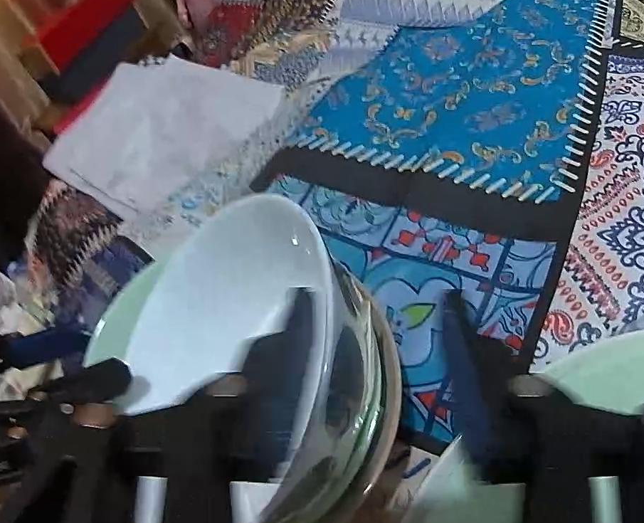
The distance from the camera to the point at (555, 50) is 27.1 cm.
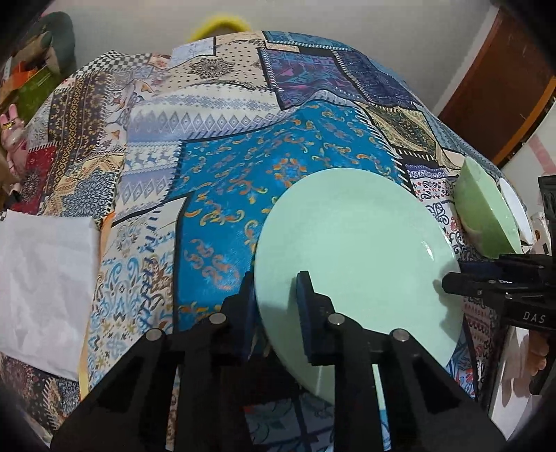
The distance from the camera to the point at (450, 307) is 12.8 cm.
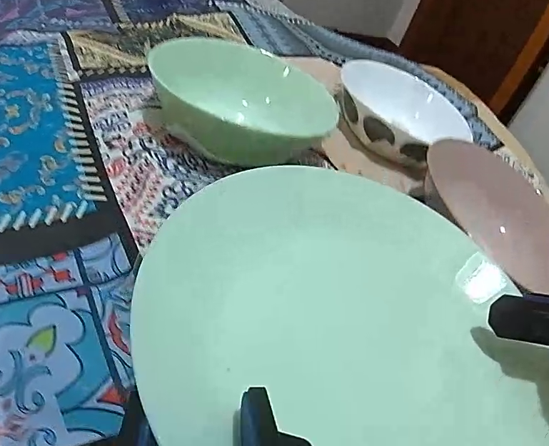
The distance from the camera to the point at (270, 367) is 13.5 cm.
